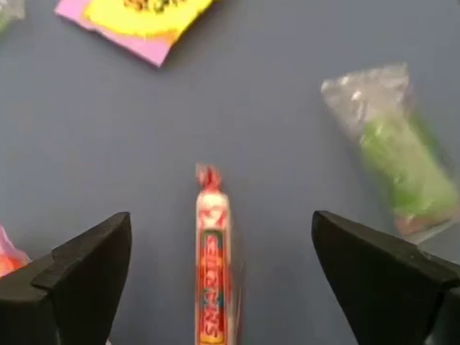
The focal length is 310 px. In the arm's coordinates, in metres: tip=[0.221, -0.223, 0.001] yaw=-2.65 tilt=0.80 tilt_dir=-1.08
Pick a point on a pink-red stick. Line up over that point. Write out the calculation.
Pink-red stick: at (212, 259)
Spot straight below the gripper: (218, 235)
Gap right in the image ≈ -0.002 m
Gap up in the image ≈ -0.008 m
Image right, in the arm's axes = (cos(yaw), sin(yaw)) = (cos(-2.65), sin(-2.65)) = (-0.882, -0.472)
Image up, in the arm's axes = (-sin(yaw), cos(yaw)) = (0.472, -0.882)
Move = gap right * image right + gap up * image up = -0.002 * (-0.882, -0.472) + (-0.008) * (0.472, -0.882) = (-0.002, 0.008) m
Goal = tip + move = (0.221, -0.223) + (-0.002, 0.008) = (0.219, -0.215) m
Length of the move = sqrt((-0.002)^2 + 0.008^2) = 0.008 m
Already lined up (within 0.02 m)? 0.008 < 0.02, so yes
